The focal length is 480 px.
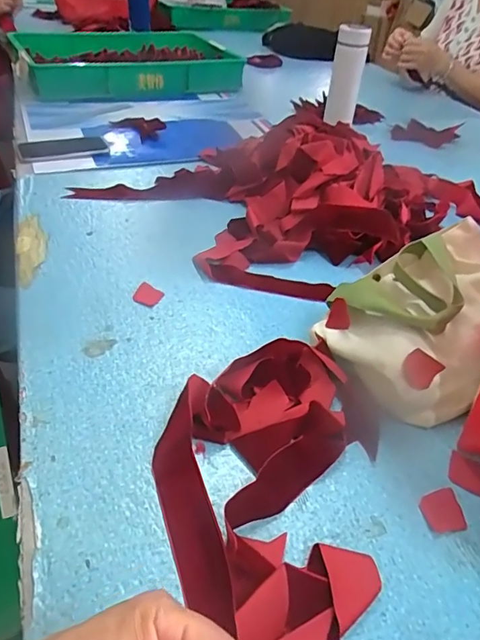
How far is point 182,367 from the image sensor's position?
1.667 feet

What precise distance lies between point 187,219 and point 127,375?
34.7cm

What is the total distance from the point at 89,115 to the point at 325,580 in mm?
1078

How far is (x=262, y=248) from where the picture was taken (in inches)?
27.32

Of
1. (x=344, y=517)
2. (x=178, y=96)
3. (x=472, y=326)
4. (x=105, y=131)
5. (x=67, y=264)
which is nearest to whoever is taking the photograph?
(x=344, y=517)

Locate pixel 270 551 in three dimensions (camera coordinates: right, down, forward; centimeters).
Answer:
(2.2, 17.2, 35.3)

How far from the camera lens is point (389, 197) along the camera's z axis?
0.74m

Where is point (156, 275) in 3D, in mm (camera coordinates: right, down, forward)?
(-111, -59, 640)

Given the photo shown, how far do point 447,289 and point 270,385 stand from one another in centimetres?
21.6

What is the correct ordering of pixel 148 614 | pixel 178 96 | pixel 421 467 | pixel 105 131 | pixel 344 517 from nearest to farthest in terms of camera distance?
pixel 148 614
pixel 344 517
pixel 421 467
pixel 105 131
pixel 178 96

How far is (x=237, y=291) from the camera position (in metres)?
0.63

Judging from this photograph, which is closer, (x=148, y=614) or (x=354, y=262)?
(x=148, y=614)

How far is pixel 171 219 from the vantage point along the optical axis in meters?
0.77

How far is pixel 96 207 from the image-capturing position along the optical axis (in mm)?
785

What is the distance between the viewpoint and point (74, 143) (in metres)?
0.97

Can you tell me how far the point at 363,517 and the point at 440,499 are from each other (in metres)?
0.07

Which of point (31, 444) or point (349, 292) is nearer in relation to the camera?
point (31, 444)

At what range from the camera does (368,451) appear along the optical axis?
0.44 m

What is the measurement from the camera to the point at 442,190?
2.804 ft

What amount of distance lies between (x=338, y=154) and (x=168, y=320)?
0.42m

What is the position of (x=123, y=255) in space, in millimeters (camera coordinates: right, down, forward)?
(-162, -89, 671)

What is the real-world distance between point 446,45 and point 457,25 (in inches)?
2.24

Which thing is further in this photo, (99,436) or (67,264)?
(67,264)
